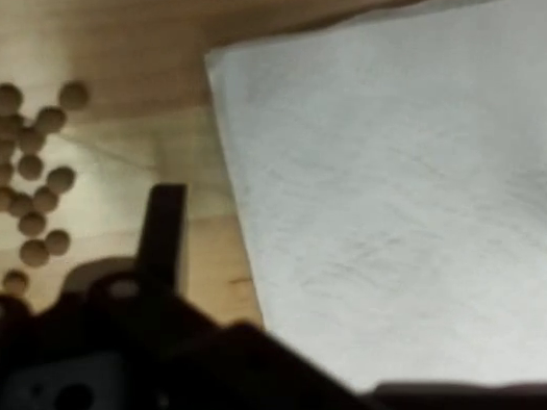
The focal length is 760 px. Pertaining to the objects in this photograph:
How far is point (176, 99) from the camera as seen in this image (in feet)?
0.54

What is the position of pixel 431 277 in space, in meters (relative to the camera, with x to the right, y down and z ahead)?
(0.039, 0.017, 0.189)

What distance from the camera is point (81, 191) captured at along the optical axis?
17.1 centimetres

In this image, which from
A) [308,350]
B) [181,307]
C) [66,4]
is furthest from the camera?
[308,350]

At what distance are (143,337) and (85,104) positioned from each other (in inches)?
2.85

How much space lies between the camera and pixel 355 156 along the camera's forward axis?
0.17 metres

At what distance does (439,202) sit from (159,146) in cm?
6.6

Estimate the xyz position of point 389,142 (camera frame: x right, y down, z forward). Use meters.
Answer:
(0.026, -0.014, 0.172)

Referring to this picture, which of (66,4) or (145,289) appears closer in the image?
(145,289)

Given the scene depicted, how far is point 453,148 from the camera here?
6.85 inches

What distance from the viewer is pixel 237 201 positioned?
0.17 meters

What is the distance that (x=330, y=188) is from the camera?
17.6 centimetres

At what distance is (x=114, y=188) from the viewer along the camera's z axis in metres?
0.17

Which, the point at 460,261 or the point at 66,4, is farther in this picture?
the point at 460,261

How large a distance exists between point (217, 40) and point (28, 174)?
0.167ft

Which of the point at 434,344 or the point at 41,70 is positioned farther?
the point at 434,344

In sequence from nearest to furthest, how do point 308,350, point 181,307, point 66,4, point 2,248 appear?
point 181,307, point 66,4, point 2,248, point 308,350

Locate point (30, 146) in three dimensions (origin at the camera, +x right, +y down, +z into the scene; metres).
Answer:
(-0.052, -0.013, 0.163)

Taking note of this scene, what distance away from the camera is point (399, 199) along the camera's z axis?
17.9 centimetres

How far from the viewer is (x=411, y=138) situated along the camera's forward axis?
172mm

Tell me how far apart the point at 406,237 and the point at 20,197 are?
0.09 metres

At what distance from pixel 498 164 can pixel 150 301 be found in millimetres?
98
